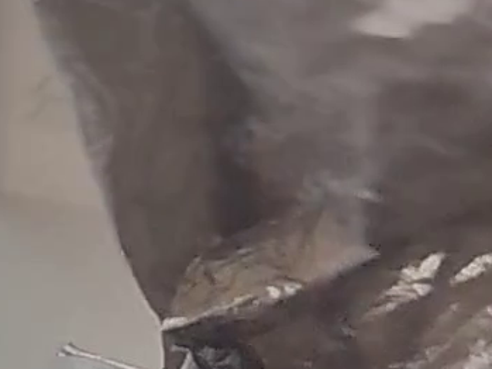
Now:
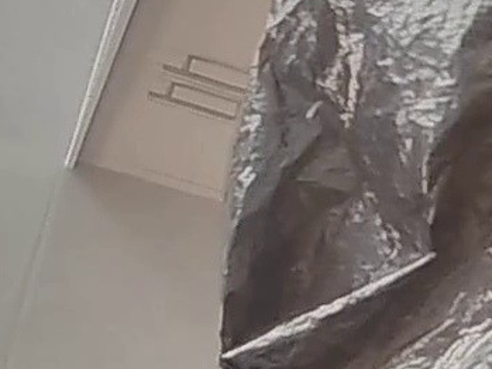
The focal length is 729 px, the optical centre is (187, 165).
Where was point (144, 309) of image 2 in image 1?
[72, 325]
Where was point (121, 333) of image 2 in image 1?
[52, 350]
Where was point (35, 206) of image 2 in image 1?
out of view
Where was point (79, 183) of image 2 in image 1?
out of view
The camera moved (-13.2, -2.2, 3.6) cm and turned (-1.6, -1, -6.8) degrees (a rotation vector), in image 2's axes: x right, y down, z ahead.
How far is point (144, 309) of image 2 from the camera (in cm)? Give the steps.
Match in image 1: (72, 325)
Lens distortion: small
Without the rotation = (72, 325) rotated by (1.6, 1, 6.8) degrees = (69, 290)
Disparity in x = 69 - 144 = -75 px
Pixels from centre = 69 - 187 = -118 px
Depth = (focal length * move right - pixels from centre * move ahead) / disparity = (729 * (-13.2) - (-118) * 3.6) / (-75) = (-9622.8 - (-424.8)) / (-75) = -9198 / (-75) = 122.6 cm
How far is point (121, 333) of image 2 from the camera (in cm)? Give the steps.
Match in image 1: (52, 350)
Lens distortion: too large to triangulate
Estimated depth ~ 118.4 cm
